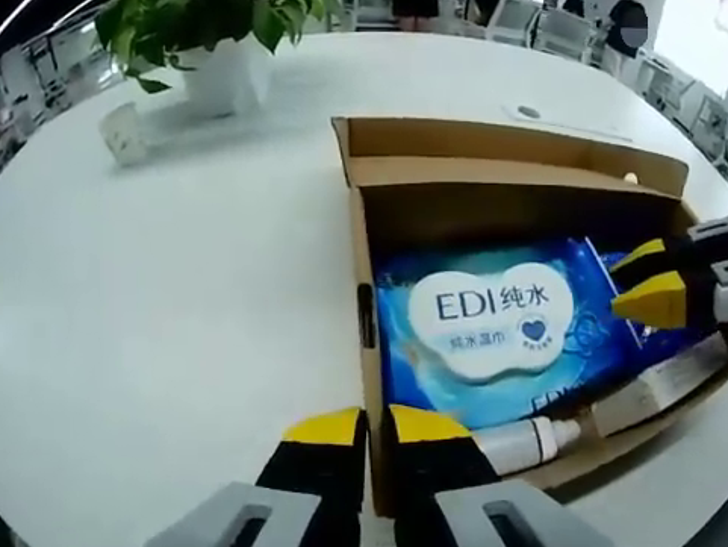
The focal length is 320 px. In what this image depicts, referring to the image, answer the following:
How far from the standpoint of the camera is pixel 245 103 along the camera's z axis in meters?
0.418

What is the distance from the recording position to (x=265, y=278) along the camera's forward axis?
0.799 feet

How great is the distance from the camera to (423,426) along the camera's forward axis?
0.297 feet

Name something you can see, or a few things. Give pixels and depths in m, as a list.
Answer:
- white cloud-shaped label (500, 323): 0.179 m
- round white worktop (155, 300): 0.233 m
- open brown cardboard shoe box (364, 232): 0.150 m
- white pot (227, 76): 0.363 m
- white tube (521, 444): 0.139 m

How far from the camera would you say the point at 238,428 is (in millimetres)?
176

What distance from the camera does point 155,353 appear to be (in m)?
0.204

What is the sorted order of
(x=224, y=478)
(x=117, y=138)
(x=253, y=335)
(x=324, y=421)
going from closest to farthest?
(x=324, y=421)
(x=224, y=478)
(x=253, y=335)
(x=117, y=138)

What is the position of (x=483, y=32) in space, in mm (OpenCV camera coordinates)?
(898, -1850, 1818)

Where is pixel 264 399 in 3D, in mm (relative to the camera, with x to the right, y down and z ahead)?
(-65, 81, 188)

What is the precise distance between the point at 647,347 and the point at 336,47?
82.4cm

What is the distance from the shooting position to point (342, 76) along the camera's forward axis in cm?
50.2

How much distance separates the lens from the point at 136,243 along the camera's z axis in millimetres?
273

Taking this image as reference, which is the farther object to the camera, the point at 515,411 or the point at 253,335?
the point at 253,335

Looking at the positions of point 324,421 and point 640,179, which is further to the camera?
point 640,179

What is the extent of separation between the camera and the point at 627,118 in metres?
0.485

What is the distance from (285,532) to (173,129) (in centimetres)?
55.8

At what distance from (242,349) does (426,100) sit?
0.424m

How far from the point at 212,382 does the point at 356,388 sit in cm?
9.9
